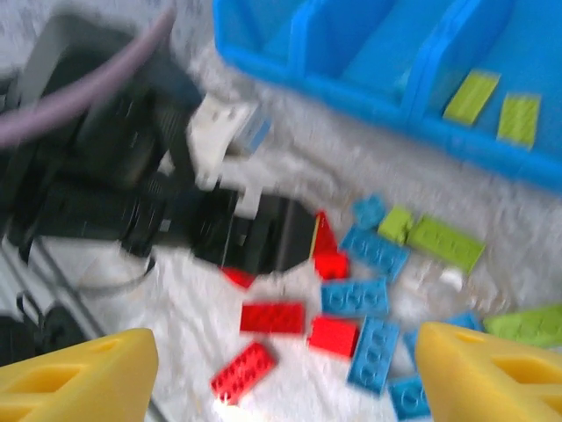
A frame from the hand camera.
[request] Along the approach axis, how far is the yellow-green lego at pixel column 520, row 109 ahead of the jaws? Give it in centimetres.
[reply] 29.2 cm
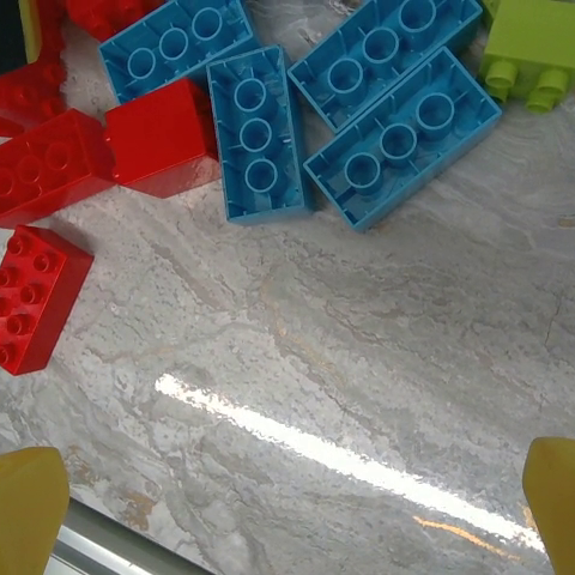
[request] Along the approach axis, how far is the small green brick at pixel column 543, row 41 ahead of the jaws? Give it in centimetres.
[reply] 9.5 cm
